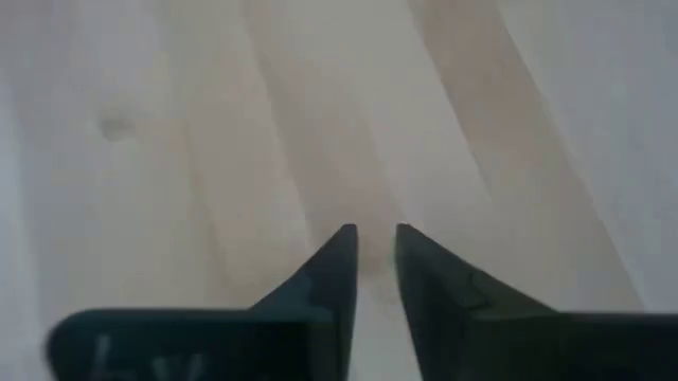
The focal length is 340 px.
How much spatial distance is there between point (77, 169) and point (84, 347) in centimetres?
19.5

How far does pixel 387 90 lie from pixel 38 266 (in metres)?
0.207

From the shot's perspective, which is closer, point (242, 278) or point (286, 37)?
point (242, 278)

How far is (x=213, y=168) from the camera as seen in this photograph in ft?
0.612

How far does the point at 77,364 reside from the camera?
35mm

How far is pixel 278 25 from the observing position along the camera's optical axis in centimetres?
20.4

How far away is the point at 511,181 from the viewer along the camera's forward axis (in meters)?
0.182

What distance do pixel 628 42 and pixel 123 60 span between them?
0.295 metres

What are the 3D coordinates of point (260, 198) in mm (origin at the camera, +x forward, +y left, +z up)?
(183, 41, -4)

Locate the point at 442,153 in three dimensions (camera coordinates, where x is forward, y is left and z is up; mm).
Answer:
(186, -57, 19)

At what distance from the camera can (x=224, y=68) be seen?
0.199 metres

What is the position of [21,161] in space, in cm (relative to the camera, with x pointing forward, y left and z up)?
(18.9, 17.5, 1.6)

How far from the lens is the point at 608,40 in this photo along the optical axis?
19.8cm

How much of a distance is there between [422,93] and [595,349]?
174 millimetres

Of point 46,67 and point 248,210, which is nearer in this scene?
point 248,210

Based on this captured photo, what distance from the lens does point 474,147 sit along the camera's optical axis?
186 mm

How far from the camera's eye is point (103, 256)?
0.583 feet

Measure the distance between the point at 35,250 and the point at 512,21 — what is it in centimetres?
29.4

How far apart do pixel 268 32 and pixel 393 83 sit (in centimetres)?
8.0

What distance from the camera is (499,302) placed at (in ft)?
0.202

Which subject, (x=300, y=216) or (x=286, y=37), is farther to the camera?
(x=286, y=37)
